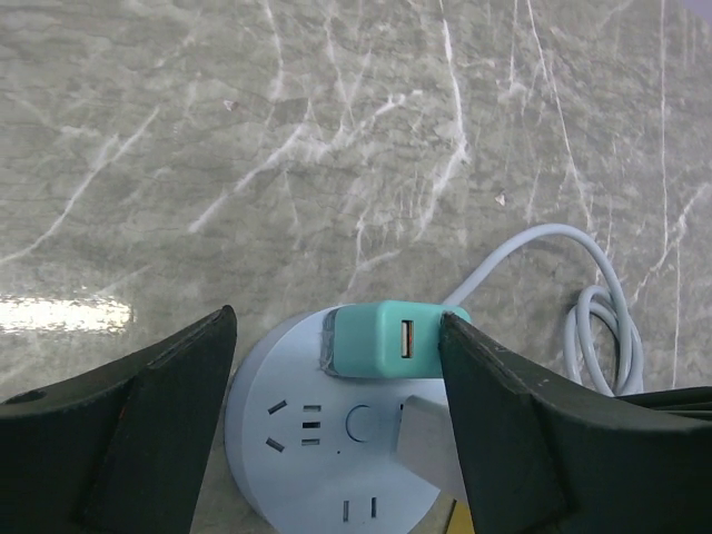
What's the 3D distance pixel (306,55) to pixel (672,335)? 0.356 m
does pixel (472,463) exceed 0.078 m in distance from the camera yep
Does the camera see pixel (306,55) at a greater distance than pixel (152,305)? yep
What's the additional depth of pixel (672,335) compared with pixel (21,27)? 0.181 m
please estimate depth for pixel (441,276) 0.251 m
